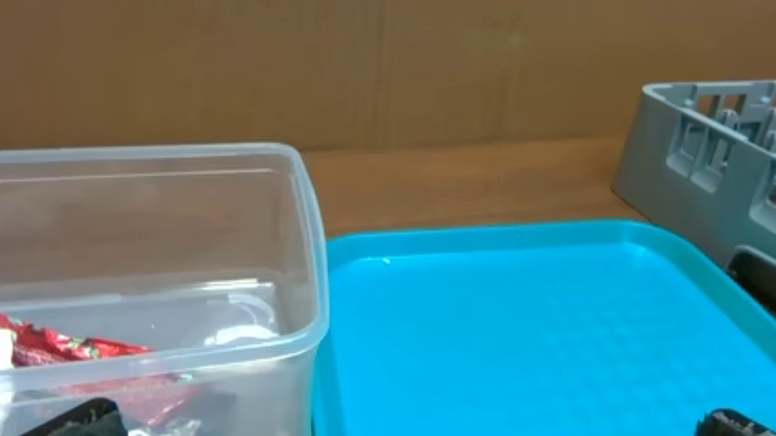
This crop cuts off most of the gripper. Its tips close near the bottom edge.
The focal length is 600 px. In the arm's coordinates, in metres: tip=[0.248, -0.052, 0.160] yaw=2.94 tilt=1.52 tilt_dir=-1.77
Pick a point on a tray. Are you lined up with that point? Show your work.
Tray: at (535, 350)
Going straight down, the gripper lands: below the picture
Offset right in the picture: about 0.087 m
Offset up in the picture: about 0.217 m
Picture right, in the arm's axes = (cos(yaw), sin(yaw)) = (cos(2.94), sin(2.94)) = (-0.980, 0.200)
Picture up, in the arm's axes = (-sin(yaw), cos(yaw)) = (-0.200, -0.980)
Move = offset right * picture right + offset up * picture up = 0.087 * (-0.980, 0.200) + 0.217 * (-0.200, -0.980) = (-0.129, -0.195) m
Target = tip + move = (0.248, -0.052) + (-0.129, -0.195) = (0.119, -0.247) m
Distance to move = sqrt((-0.129)^2 + (-0.195)^2) = 0.234 m
Lined up (within 0.02 m)? 0.234 >= 0.02, so no
